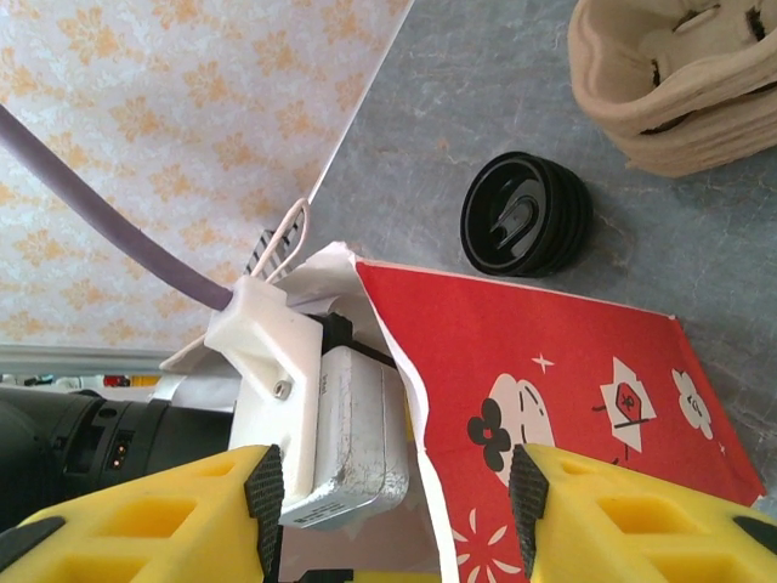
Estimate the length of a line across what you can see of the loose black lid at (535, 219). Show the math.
Physical span ~ 9.6 cm
Opposite edges: (462, 203), (588, 231)
Span in pixels = sqrt((588 - 462)**2 + (231 - 203)**2) = 129 px
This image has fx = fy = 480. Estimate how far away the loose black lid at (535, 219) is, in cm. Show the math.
Depth = focal length * physical span / span in pixels = 480 * 9.6 / 129 = 35.7 cm
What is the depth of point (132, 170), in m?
0.610
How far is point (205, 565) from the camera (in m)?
0.061
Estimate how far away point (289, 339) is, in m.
0.134
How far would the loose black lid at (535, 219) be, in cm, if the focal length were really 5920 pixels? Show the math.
Depth = focal length * physical span / span in pixels = 5920 * 9.6 / 129 = 440.6 cm
